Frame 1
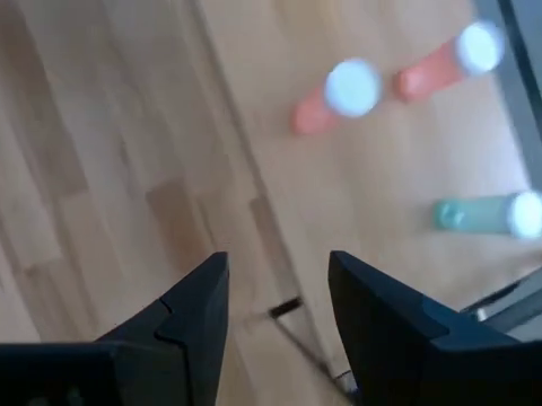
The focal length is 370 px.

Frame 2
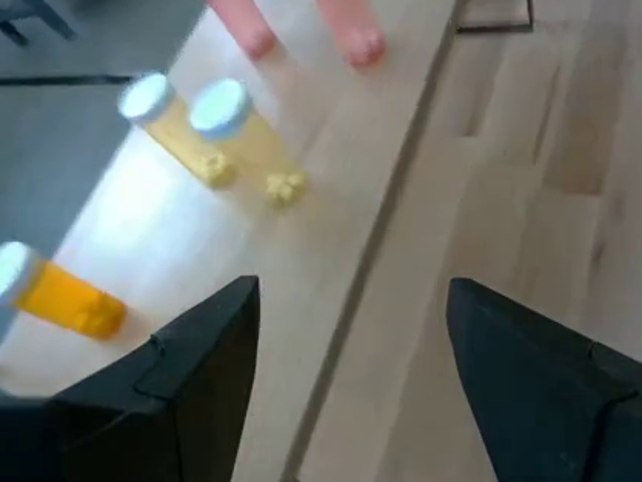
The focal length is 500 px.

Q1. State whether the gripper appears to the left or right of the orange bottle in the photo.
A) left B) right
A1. B)

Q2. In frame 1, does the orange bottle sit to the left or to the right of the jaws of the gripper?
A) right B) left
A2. A)

